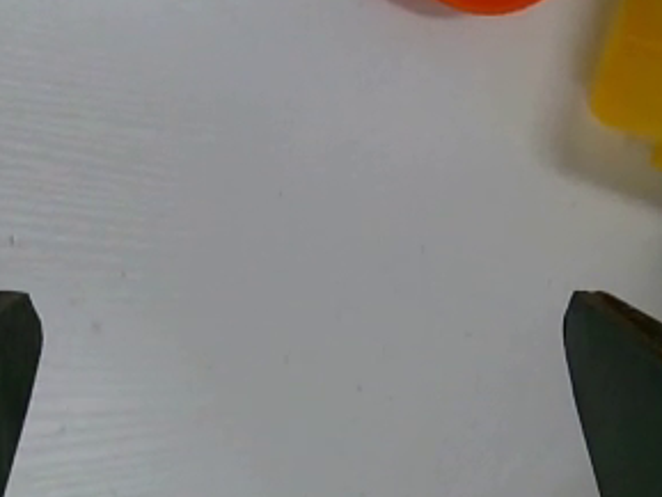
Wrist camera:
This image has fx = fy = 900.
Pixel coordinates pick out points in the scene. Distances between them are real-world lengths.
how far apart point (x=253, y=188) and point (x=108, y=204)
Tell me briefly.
Around 54 millimeters.

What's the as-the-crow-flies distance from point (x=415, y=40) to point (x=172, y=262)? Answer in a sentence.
My estimate is 128 millimeters.

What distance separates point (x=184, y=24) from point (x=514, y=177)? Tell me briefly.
Straight line: 183 millimeters.

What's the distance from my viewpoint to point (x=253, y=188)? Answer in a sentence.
I'd estimate 313 millimeters.

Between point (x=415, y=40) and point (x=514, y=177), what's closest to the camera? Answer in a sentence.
The closer one is point (x=415, y=40).

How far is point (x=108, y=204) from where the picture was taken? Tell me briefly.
About 279 millimeters from the camera.

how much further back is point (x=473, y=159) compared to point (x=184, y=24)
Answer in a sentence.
I'd say 104 millimeters.

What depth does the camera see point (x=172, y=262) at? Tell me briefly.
300 millimeters or so.

